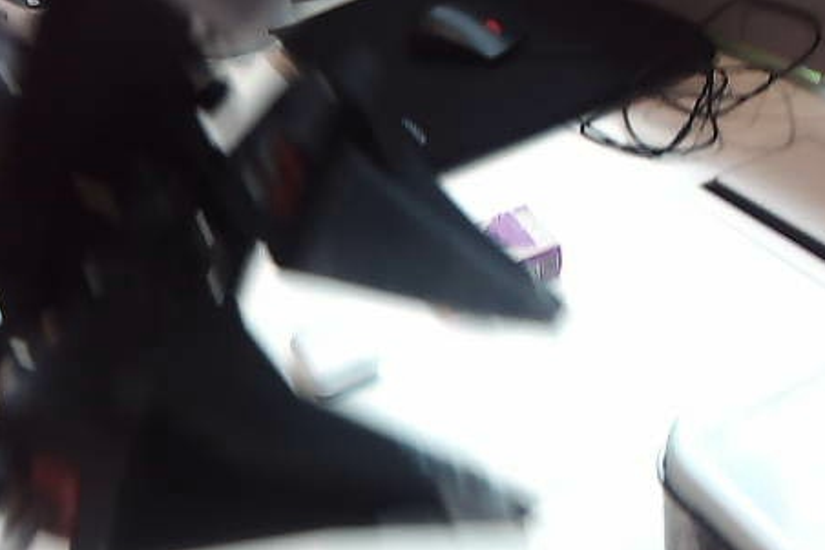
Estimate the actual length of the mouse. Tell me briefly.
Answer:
It's about 9.2 centimeters long.
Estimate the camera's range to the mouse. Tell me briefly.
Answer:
71.1 centimeters or so.
